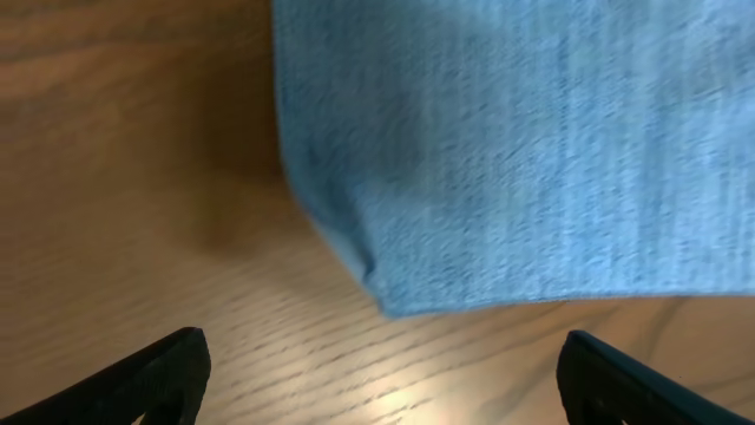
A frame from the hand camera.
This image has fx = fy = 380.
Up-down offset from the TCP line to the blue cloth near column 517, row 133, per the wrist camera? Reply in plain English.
Roughly 2.9 cm up.
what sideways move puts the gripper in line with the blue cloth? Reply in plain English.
Approximately 6.1 cm right.
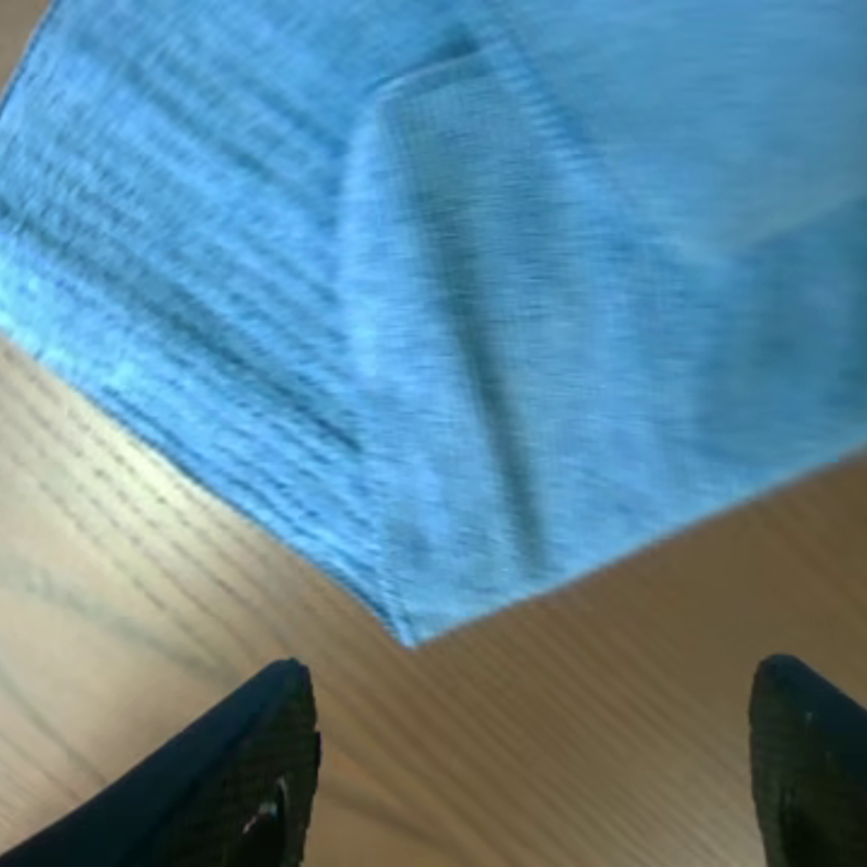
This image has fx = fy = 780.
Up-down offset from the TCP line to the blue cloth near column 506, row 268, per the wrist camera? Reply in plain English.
Roughly 3.3 cm up.
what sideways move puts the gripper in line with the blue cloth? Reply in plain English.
Approximately 0.4 cm left.
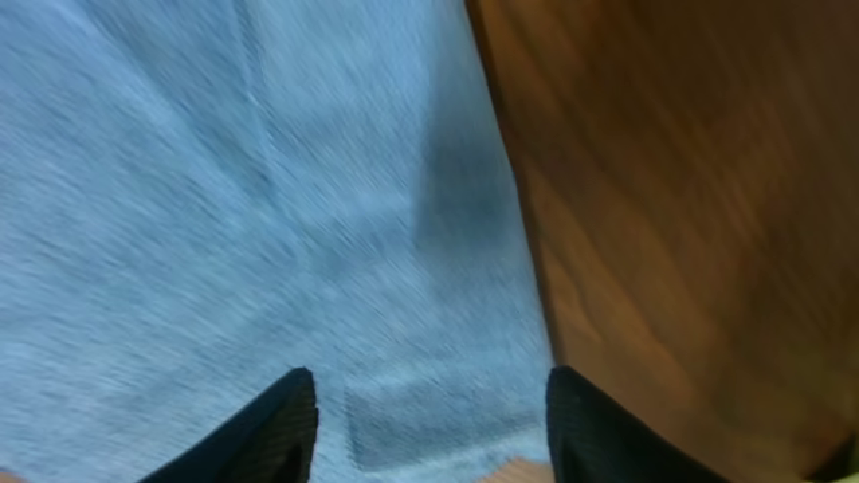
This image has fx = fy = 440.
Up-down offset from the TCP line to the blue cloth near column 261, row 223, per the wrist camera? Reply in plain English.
Roughly 1.6 cm up.
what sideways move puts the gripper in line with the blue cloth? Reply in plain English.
Approximately 5.5 cm left.
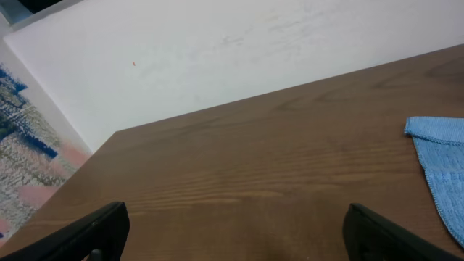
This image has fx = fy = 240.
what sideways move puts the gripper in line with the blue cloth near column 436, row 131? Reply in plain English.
Approximately 27.2 cm right.
